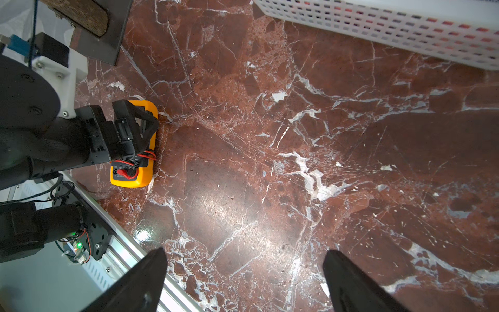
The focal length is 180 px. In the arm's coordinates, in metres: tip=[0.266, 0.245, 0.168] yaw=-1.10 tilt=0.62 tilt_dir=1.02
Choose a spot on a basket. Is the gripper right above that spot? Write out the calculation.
Basket: pixel (447, 29)
Where the gripper would land: (284, 202)
Offset right in the picture ≈ 0.139 m
Offset up in the picture ≈ 0.150 m
Picture right, in the arm's axes = (cos(yaw), sin(yaw)) = (cos(-1.10), sin(-1.10)) = (0.454, -0.891)
Picture up, in the arm's axes = (-sin(yaw), cos(yaw)) = (0.891, 0.454)
Move = offset right × picture right + offset up × picture up = 0.139 × (0.454, -0.891) + 0.150 × (0.891, 0.454) = (0.197, -0.056) m
New position = tip + move = (0.266, 0.245) + (0.197, -0.056) = (0.463, 0.189) m
Distance to move = √(0.197² + (-0.056)²) = 0.205 m
Lined up (within 0.02 m)? 0.205 ≥ 0.02, so no
